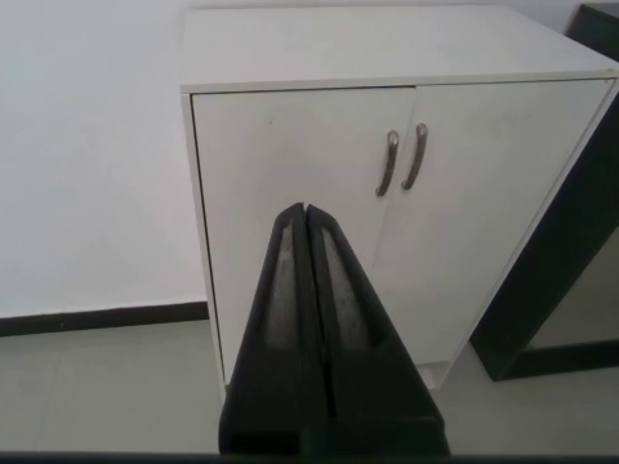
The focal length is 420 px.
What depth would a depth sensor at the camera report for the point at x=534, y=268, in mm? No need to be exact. Roughly 938 millimetres.
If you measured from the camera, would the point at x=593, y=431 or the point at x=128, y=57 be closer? The point at x=128, y=57.
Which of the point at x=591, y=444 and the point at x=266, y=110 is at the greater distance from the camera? The point at x=591, y=444.
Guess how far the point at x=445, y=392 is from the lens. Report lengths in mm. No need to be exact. Roughly 1083 millimetres.
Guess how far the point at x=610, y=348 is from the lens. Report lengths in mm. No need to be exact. Roughly 1126 millimetres.
